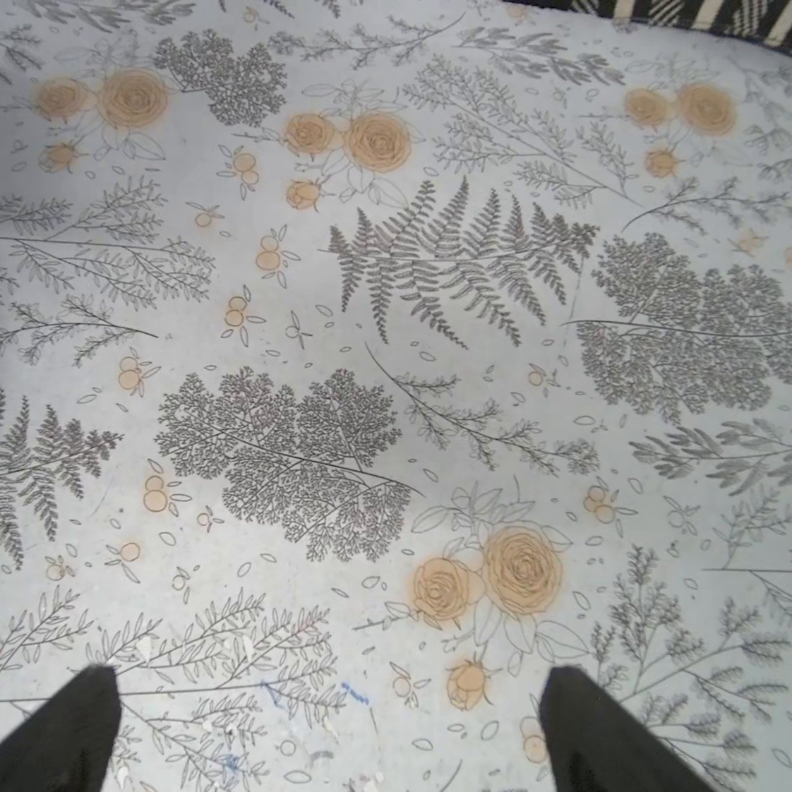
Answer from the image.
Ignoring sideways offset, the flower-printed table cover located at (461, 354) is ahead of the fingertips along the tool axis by 0.180 meters.
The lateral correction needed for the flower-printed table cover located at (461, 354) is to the right.
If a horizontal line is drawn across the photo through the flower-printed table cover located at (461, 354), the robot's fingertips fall below it.
